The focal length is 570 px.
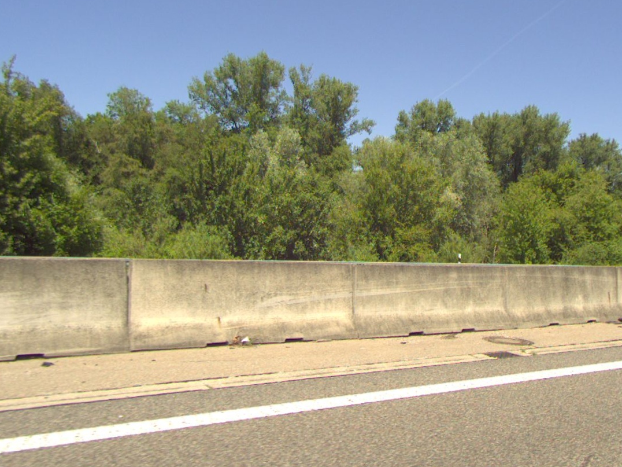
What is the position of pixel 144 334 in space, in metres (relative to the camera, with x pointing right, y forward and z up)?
(-2.18, 7.51, -1.27)

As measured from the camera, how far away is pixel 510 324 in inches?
420

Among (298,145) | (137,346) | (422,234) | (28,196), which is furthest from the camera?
(298,145)

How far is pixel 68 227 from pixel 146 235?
629 centimetres

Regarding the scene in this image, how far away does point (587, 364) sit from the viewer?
24.0 ft

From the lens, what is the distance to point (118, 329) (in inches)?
290

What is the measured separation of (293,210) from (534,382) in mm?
24819

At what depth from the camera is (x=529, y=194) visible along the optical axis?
4223 cm

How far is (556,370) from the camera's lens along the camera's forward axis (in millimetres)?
6877

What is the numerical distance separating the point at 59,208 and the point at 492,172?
3965 centimetres

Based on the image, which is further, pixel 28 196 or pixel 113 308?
pixel 28 196

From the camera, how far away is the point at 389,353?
7.78 m

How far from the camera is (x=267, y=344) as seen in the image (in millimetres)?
8059

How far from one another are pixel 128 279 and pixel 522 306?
754 centimetres

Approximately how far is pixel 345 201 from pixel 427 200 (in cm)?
933

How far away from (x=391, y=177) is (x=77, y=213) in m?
24.0

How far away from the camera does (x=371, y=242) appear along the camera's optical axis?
126 ft

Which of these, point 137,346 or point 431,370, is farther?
point 137,346

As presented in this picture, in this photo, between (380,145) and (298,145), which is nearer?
(380,145)

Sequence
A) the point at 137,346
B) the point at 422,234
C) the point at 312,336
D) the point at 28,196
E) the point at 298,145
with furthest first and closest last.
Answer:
the point at 298,145
the point at 422,234
the point at 28,196
the point at 312,336
the point at 137,346

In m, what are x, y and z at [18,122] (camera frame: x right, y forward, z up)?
(-12.93, 25.85, 4.68)

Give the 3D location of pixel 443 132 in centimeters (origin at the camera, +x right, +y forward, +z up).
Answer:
(1200, 5136, 878)

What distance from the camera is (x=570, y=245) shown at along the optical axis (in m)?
45.4
